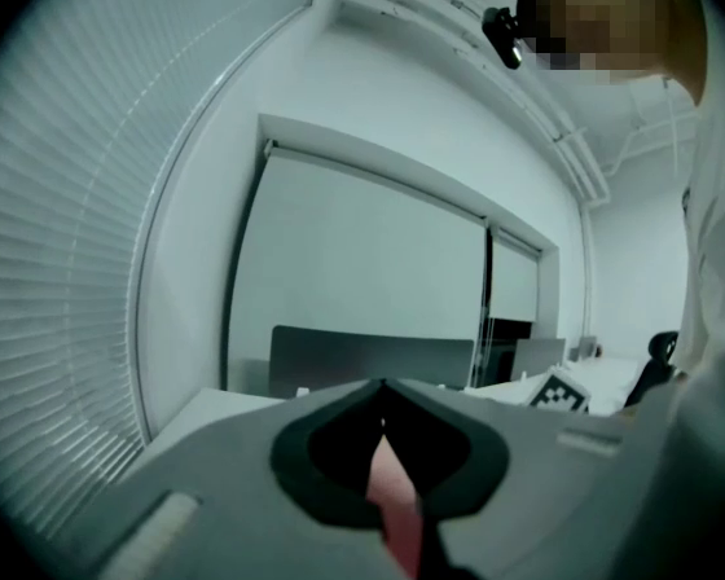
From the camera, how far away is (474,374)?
44.64 inches

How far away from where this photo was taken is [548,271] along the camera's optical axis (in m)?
1.312

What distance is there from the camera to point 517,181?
1.011 m

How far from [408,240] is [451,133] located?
67.7 centimetres

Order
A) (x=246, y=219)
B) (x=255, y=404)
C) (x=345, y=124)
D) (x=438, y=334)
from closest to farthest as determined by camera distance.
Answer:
(x=255, y=404) → (x=345, y=124) → (x=246, y=219) → (x=438, y=334)

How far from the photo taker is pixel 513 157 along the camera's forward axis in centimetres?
102.0

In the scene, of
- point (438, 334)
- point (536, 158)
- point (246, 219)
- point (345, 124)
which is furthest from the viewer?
point (536, 158)

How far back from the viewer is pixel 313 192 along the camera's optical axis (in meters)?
0.815

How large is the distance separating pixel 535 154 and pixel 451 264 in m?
1.487

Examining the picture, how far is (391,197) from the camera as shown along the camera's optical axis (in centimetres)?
92.5

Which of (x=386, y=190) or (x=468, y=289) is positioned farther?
(x=468, y=289)

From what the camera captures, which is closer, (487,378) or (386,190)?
(386,190)

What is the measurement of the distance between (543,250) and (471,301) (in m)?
1.086

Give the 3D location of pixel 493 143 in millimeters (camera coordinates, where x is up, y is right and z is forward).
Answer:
(989, 877, 958)

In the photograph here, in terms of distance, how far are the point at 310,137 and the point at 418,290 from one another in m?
0.897

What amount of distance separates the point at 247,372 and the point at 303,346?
36.3cm

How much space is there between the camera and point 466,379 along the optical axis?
802 millimetres

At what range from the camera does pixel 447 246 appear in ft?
3.353

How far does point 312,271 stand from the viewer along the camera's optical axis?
81.6cm

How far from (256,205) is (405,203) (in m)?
0.715

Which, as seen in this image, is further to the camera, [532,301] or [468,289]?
[532,301]

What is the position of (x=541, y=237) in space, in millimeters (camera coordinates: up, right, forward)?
(400, 1385, 1149)

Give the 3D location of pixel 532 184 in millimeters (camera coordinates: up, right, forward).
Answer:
(808, 1304, 1082)
